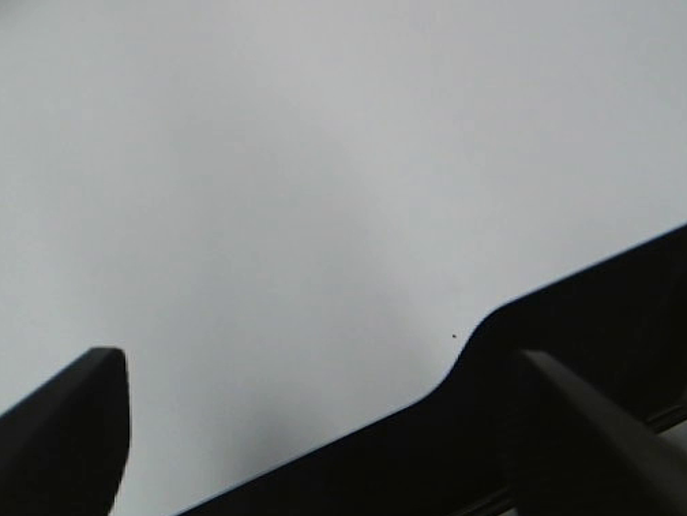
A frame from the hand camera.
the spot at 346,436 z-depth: 0.321m
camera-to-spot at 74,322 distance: 0.322m
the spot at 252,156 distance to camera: 0.352m
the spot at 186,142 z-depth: 0.351m
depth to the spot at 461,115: 0.366m
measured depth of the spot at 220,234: 0.339m
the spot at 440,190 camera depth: 0.353m
